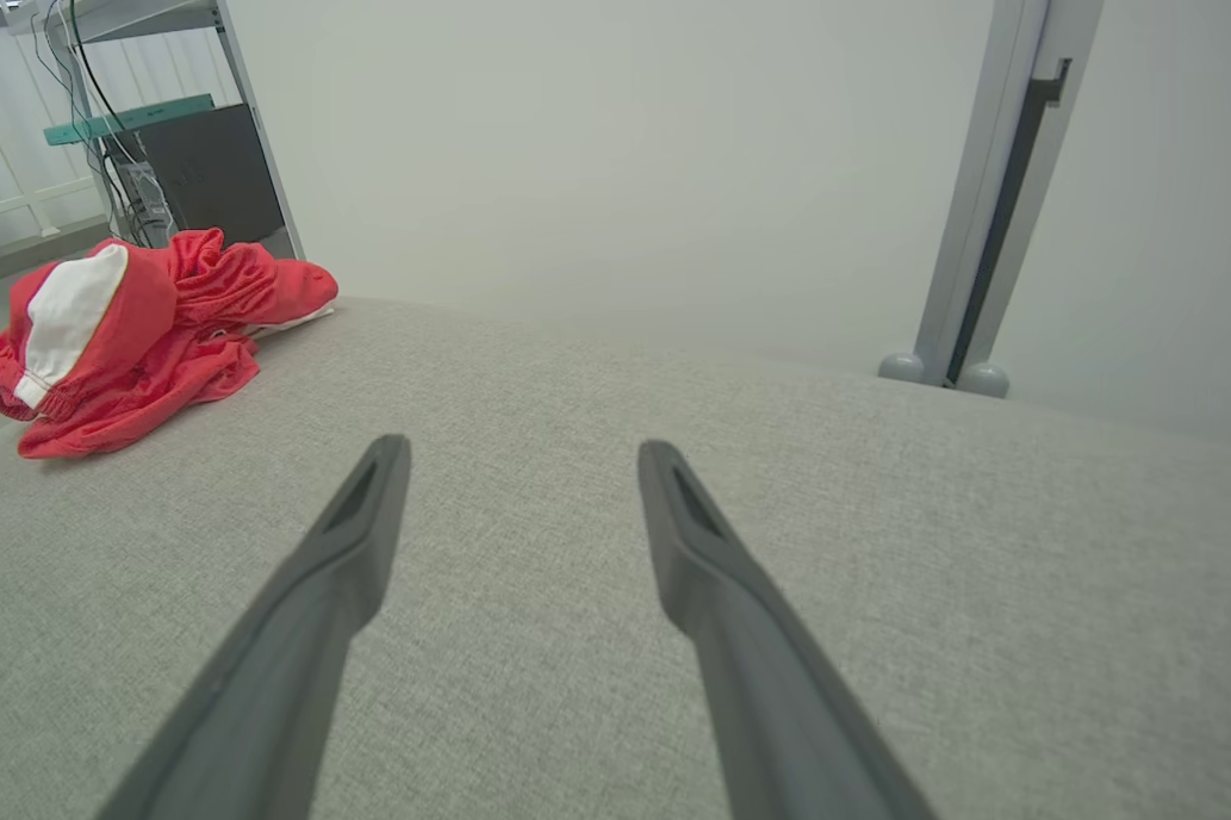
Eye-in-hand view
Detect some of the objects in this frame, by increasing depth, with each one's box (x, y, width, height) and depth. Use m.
1. white partition panel: [225, 0, 766, 373], 0.560 m
2. black box: [116, 104, 169, 140], 1.917 m

